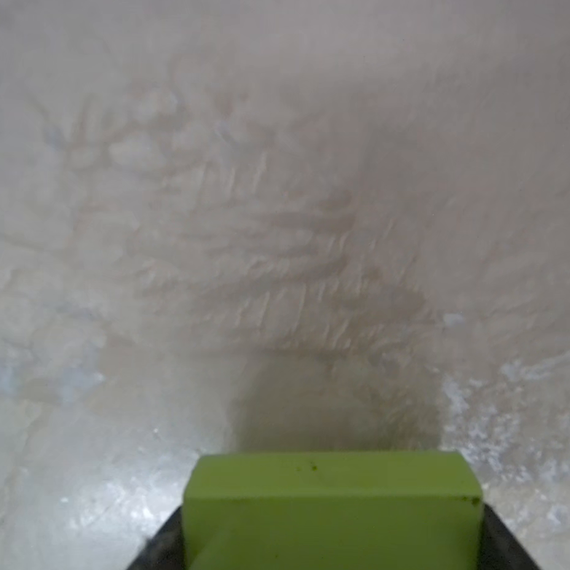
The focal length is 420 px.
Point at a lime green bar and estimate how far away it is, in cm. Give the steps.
Pixel: (324, 538)
Edge pixels: (185, 542), (478, 534)
Size in pixels = √((478 − 185)² + (542 − 534)²) = 293 px
Physical size ≈ 5.9 cm
Depth = focal length × physical size ÷ size in pixels = 420 × 5.9 ÷ 293 = 8.5 cm
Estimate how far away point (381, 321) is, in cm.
10.7
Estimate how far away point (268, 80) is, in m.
0.098
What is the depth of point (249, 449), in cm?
11.2
